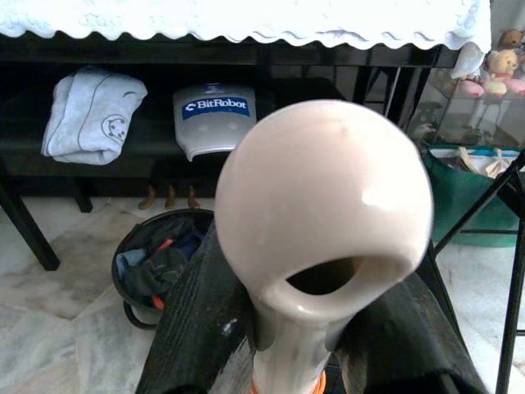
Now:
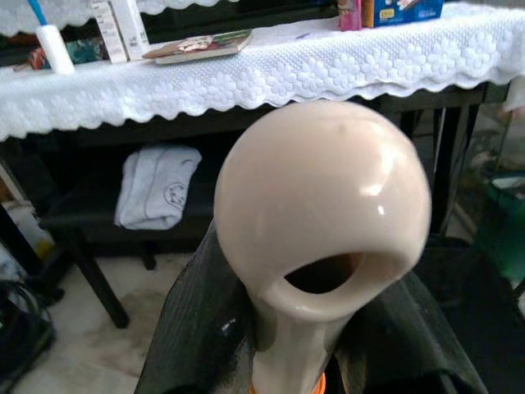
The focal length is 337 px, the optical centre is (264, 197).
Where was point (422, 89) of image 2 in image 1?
[381, 43]
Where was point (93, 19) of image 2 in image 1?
out of view
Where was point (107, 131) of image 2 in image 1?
[32, 43]
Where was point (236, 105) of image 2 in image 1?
[189, 33]
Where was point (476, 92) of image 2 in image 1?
[430, 54]
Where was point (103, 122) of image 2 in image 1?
[27, 31]
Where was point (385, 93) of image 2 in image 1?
[346, 42]
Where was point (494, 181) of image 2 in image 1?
[430, 151]
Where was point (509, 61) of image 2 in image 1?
[463, 27]
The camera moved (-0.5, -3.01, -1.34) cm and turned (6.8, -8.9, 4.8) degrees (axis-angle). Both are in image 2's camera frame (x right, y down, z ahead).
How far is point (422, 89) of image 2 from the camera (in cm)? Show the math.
Match in image 1: (381, 43)
Lens distortion: small
Without the rotation = (381, 43) rotated by (-6.8, 8.9, -4.8) degrees = (424, 70)
Parallax in y = 70 − 89 = -19 px
Pixels from centre = 70 − 197 = -127 px
Depth = (focal length × move down − pixels from centre × move ahead) / parallax = (337 × (-3.01) − (-127) × (-1.34)) / (-19) = (-1014.37 − 170.18) / (-19) = -1184.55 / (-19) = 62.3 cm
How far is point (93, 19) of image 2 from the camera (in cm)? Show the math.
Match in image 1: out of view, so can't triangulate
Depth by eye ≈ 85.4 cm
